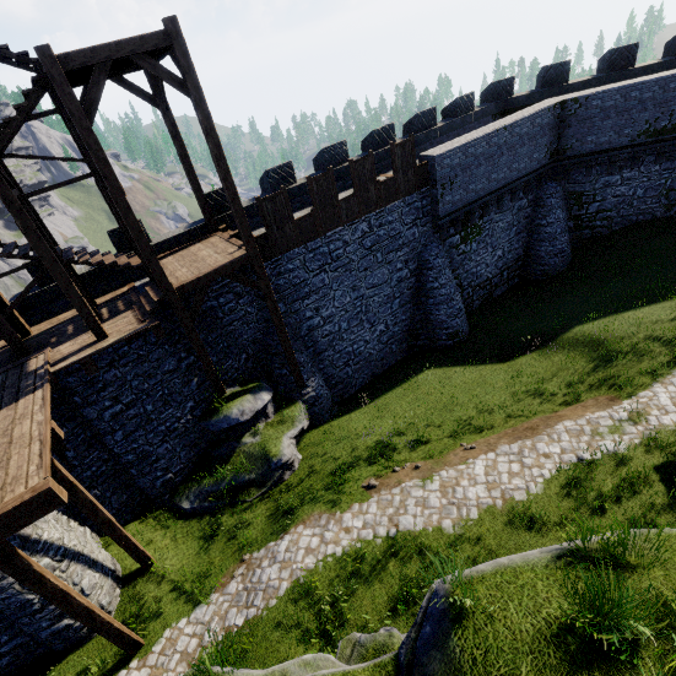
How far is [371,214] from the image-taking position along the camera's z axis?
1650cm

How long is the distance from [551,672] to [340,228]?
1433 cm

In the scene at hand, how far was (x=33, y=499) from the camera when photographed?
670 centimetres

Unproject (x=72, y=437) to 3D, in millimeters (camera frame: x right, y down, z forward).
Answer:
(-8173, 3064, 11568)

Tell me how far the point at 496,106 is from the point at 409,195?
10.8m

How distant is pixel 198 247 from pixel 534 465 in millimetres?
13614

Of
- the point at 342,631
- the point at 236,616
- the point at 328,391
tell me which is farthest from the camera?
the point at 328,391

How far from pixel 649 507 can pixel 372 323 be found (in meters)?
11.9

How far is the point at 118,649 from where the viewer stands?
972cm

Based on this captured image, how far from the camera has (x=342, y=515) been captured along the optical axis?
1130 cm

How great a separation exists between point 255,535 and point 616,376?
13.7 meters

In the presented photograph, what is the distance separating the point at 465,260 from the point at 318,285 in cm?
889

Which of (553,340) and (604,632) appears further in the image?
(553,340)

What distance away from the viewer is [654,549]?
5.46 meters

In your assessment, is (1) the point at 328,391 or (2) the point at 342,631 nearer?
(2) the point at 342,631

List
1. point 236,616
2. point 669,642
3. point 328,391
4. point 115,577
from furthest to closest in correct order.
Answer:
point 328,391 > point 115,577 > point 236,616 > point 669,642

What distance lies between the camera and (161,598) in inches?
425

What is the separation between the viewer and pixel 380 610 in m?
9.05

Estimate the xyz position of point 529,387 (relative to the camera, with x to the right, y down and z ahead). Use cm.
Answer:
(747, 195, 1568)

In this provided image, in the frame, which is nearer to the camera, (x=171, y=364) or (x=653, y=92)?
(x=171, y=364)

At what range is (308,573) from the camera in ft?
33.1

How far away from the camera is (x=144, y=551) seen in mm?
11126

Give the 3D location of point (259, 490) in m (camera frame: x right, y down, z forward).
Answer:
(-2.82, 5.45, 13.63)
